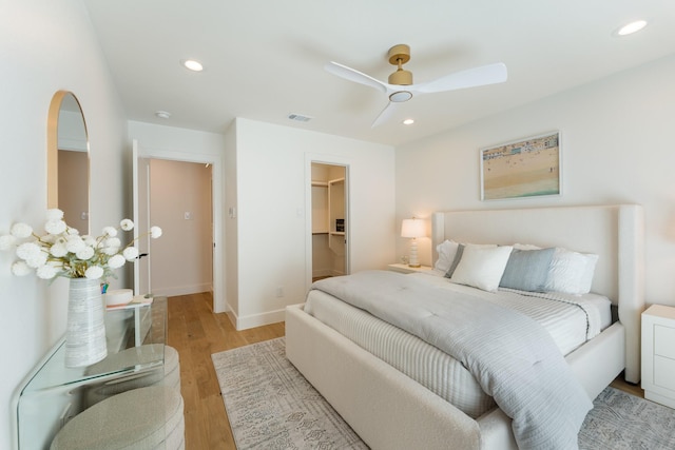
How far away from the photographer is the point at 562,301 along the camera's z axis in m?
2.05

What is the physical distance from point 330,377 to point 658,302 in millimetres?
2513

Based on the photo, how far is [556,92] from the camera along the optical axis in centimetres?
265

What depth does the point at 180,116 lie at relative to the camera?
3.11 metres

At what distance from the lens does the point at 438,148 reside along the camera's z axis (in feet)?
12.5

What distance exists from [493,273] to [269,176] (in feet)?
8.24

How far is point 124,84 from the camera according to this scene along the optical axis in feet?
7.90

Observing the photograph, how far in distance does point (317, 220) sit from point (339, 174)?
106 centimetres

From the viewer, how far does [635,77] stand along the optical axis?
7.33 ft

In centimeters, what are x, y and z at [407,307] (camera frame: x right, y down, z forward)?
(41, 48, 167)

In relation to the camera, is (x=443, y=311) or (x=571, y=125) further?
(x=571, y=125)

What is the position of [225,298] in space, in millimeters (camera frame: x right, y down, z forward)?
(-1491, 980, 3830)

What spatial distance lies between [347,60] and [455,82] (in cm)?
76

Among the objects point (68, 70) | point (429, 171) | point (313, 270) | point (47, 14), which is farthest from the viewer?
point (313, 270)

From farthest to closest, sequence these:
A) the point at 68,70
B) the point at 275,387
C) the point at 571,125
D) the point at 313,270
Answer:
the point at 313,270 > the point at 571,125 > the point at 275,387 > the point at 68,70

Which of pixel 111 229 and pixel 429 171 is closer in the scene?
pixel 111 229

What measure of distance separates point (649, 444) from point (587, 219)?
1.55m

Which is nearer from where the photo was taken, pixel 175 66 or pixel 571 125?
pixel 175 66

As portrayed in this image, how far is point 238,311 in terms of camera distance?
3.20m

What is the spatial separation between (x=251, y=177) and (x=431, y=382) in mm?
2707

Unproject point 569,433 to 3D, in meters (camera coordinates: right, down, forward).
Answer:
(0.94, 0.84, 1.17)

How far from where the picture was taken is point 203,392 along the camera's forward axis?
2.10m

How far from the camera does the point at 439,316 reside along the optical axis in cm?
153
